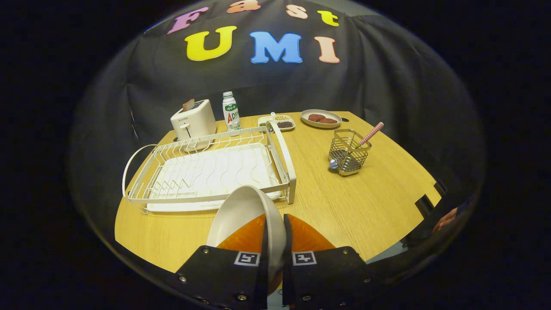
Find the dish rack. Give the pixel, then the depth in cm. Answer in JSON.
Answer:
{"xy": [206, 168], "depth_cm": 37.2}

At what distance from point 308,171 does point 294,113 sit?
0.485m

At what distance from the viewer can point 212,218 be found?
248 millimetres

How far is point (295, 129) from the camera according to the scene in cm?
57.3

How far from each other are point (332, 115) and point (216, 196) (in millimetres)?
664

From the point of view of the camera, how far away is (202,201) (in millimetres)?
224

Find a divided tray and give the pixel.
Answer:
[277,120]

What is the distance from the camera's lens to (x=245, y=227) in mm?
108

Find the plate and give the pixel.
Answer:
(241, 215)

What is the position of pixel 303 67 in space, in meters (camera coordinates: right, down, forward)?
(0.153, -0.675, 0.695)

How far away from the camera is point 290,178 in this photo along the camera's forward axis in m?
0.225

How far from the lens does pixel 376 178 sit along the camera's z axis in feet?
1.062

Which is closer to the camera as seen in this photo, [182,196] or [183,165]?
[182,196]

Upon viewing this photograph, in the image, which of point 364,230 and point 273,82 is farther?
point 273,82

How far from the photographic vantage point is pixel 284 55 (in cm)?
62.0

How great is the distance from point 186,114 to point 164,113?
467mm

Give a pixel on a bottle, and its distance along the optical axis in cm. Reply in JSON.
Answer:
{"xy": [231, 112], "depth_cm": 44.9}

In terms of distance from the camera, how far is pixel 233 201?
0.668 feet

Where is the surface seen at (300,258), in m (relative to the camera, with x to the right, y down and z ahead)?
(0.012, 0.065, 0.062)

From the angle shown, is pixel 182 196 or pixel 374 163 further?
pixel 374 163

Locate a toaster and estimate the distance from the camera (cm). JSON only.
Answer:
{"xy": [193, 122], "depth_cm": 37.7}

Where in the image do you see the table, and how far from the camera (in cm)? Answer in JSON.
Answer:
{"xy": [366, 202], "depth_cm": 26.6}

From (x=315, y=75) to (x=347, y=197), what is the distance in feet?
2.854
